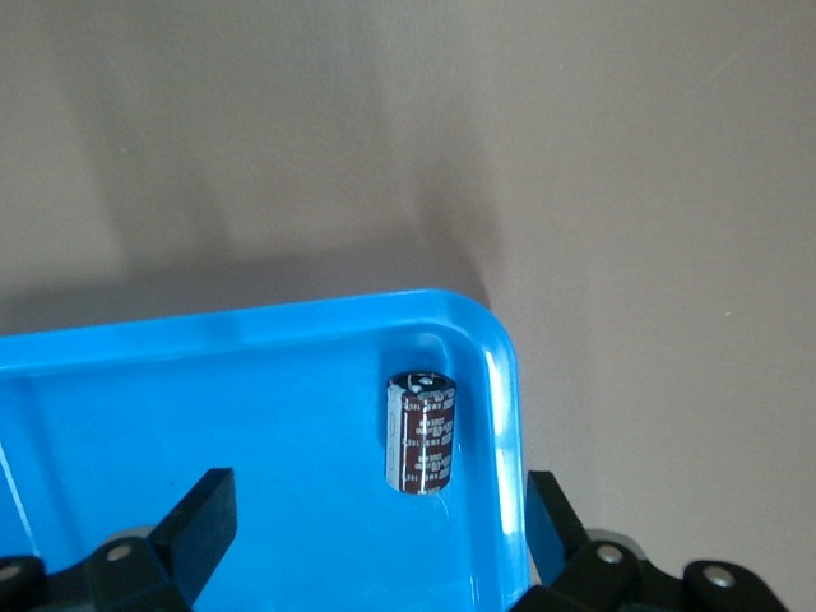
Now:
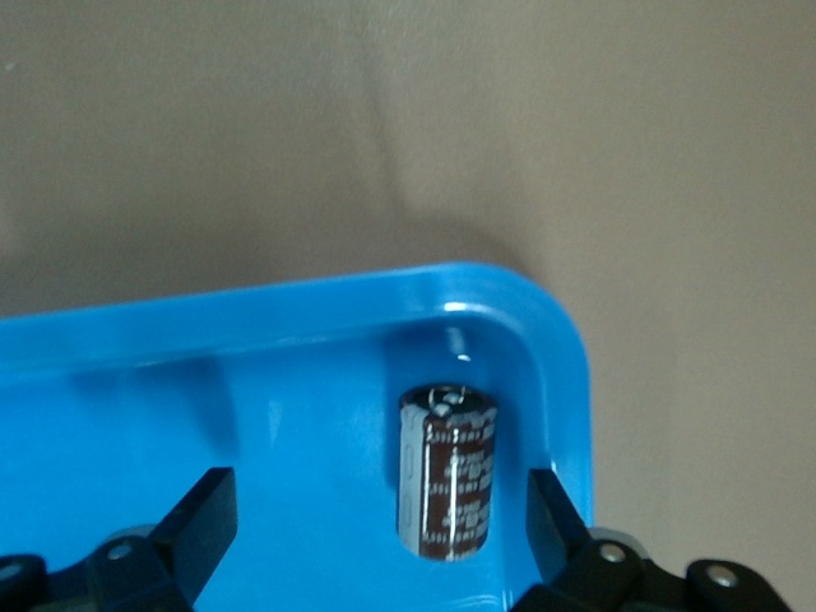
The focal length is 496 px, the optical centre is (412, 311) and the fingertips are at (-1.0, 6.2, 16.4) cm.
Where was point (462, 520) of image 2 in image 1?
[429, 466]
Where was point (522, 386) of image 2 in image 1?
[473, 374]
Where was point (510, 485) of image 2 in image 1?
[467, 445]
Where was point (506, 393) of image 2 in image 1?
[464, 379]
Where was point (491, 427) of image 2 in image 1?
[450, 401]
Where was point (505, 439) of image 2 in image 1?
[463, 412]
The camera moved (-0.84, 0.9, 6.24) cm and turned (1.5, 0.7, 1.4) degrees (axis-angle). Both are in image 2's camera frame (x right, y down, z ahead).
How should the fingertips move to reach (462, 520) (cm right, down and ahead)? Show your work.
Same point in image 1: (429, 466)
Lens distortion: small
Corrected for the turn = (429, 466) rotated by (-1.5, -0.7, -1.4) degrees = (427, 480)
Shift in y = 480 - 520 = -40 px
Pixels from centre = 480 - 311 = 169 px
Depth = (focal length * move down - pixels from centre * move ahead) / shift = (496 * 0.9 - 169 * 6.24) / (-40) = (446.4 - 1054.56) / (-40) = -608.16 / (-40) = 15.2 cm
Right of the camera = (x - centre x) * depth / focal length = (462 - 412) * 15.2 / 496 = 1.5 cm
Down from the camera = (y - centre y) * depth / focal length = (520 - 311) * 15.2 / 496 = 6.4 cm
From the fingertips = (right, down, depth) - fingertips = (1.5, 6.4, 15.2) - (-1.0, 6.2, 16.4) = (2.5, 0.2, -1.2) cm
Between the fingers? maybe
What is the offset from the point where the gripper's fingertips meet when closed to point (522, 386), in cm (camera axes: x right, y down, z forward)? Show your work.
Same point in image 1: (473, 374)
Lens distortion: small
Corrected for the turn = (473, 374) rotated by (-1.5, -0.7, -1.4) degrees = (469, 386)
Shift in x = 469 - 522 = -53 px
Pixels from centre = 469 - 412 = 57 px
Depth = (focal length * move right - pixels from centre * move ahead) / shift = (496 * (-0.84) - 57 * 6.24) / (-53) = (-416.64 - 355.68) / (-53) = -772.32 / (-53) = 14.6 cm
Right of the camera = (x - centre x) * depth / focal length = (522 - 412) * 14.6 / 496 = 3.2 cm
Down from the camera = (y - centre y) * depth / focal length = (386 - 311) * 14.6 / 496 = 2.2 cm
From the fingertips = (right, down, depth) - fingertips = (3.2, 2.2, 14.6) - (-1.0, 6.2, 16.4) = (4.2, -4.0, -1.8) cm
Between the fingers? no
